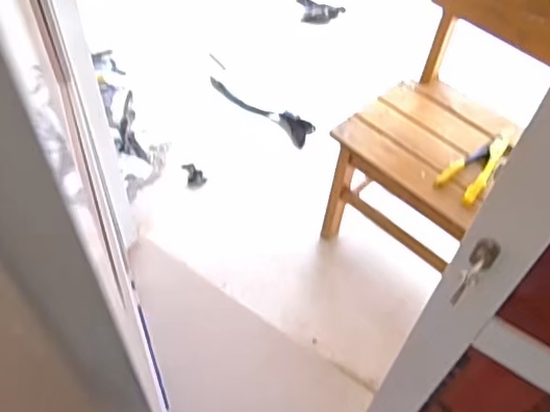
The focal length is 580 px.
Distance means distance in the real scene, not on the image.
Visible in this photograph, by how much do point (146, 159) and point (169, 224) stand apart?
25.9 centimetres

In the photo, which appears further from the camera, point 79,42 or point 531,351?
point 79,42

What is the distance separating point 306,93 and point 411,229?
2.618 feet

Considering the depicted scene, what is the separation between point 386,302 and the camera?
1718 mm

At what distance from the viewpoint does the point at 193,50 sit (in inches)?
89.91

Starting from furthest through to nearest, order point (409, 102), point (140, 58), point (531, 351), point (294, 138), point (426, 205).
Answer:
point (140, 58) > point (294, 138) > point (409, 102) > point (426, 205) > point (531, 351)

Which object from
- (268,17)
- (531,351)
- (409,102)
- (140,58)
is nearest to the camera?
(531,351)

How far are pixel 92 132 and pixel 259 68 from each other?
1.114m

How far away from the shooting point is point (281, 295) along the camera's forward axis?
1.685 metres

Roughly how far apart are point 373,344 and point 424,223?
1.248 ft

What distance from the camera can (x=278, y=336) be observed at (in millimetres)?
1538

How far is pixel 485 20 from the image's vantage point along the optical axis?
138.9 centimetres

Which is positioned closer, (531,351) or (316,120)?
(531,351)

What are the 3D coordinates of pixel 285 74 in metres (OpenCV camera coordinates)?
(0.042, -0.501, 2.212)

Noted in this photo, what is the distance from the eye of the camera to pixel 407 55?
2.141m

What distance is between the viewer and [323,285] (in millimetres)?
1708

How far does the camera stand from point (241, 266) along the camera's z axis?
173.7cm

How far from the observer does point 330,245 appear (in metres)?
1.785

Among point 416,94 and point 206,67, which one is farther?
point 206,67

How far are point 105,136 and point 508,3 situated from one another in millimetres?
967

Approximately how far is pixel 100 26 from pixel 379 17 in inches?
44.30

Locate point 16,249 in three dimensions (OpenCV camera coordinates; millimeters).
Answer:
(-100, 17, 225)

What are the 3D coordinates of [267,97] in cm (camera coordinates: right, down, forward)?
(-2.9, -40.2, 215.2)
